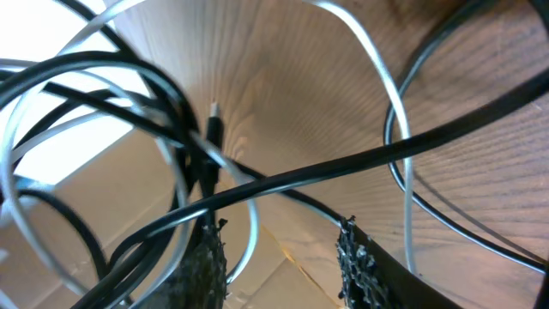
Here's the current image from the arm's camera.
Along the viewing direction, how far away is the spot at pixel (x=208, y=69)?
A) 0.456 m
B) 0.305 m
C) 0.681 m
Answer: B
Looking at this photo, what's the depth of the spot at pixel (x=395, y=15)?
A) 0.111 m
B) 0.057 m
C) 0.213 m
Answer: A
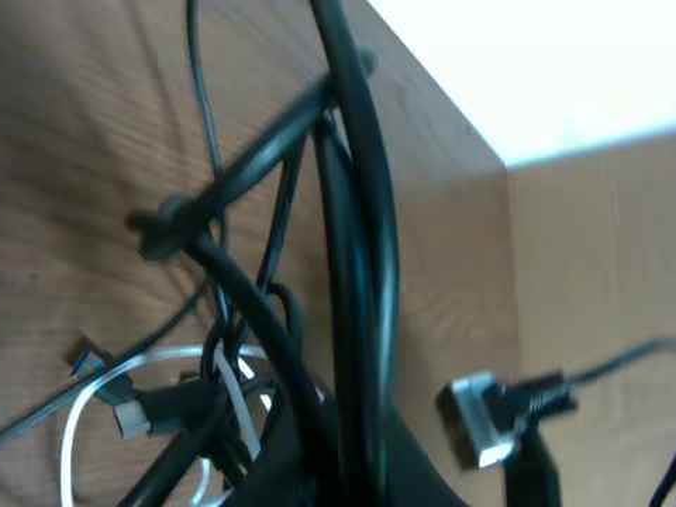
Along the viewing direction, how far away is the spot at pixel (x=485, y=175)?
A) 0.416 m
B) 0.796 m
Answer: B
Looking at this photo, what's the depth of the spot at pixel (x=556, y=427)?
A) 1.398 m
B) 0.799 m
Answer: B
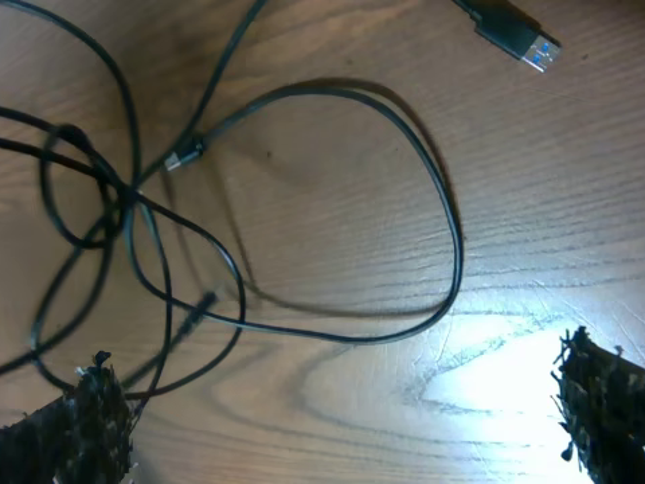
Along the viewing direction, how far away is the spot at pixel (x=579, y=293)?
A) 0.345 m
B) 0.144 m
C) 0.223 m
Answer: C
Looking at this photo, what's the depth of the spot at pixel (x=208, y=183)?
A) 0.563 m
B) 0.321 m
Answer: B
